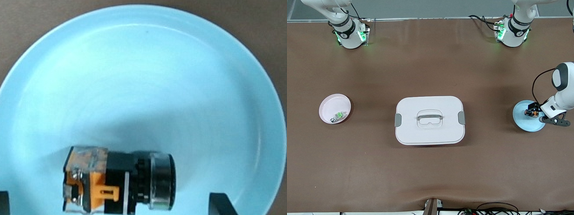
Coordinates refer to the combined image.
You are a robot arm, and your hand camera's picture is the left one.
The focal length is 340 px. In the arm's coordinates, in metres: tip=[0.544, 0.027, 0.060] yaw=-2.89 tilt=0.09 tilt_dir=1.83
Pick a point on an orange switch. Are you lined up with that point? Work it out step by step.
Orange switch: at (114, 181)
Where the gripper would land: (112, 181)
Offset right in the image ≈ 0.001 m
Offset up in the image ≈ 0.001 m
Image right, in the arm's axes = (cos(yaw), sin(yaw)) = (cos(-2.89), sin(-2.89)) = (-0.969, -0.249)
Image up, in the arm's axes = (-sin(yaw), cos(yaw)) = (0.249, -0.969)
Move = offset right × image right + offset up × image up = 0.001 × (-0.969, -0.249) + 0.001 × (0.249, -0.969) = (-0.001, -0.001) m
New position = tip + move = (0.544, 0.027) + (-0.001, -0.001) = (0.543, 0.026) m
Distance to move = √((-0.001)² + (-0.001)²) = 0.001 m
Lined up (within 0.02 m)? 0.001 < 0.02, so yes
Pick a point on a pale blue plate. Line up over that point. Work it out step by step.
Pale blue plate: at (136, 81)
Where the gripper would land: (112, 181)
Offset right in the image ≈ 0.016 m
Offset up in the image ≈ 0.054 m
Image right, in the arm's axes = (cos(yaw), sin(yaw)) = (cos(-2.89), sin(-2.89)) = (-0.969, -0.249)
Image up, in the arm's axes = (-sin(yaw), cos(yaw)) = (0.249, -0.969)
Move = offset right × image right + offset up × image up = 0.016 × (-0.969, -0.249) + 0.054 × (0.249, -0.969) = (-0.002, -0.056) m
New position = tip + move = (0.544, 0.027) + (-0.002, -0.056) = (0.542, -0.029) m
Distance to move = √((-0.002)² + (-0.056)²) = 0.056 m
Lined up already (within 0.02 m)? 0.056 ≥ 0.02, so no
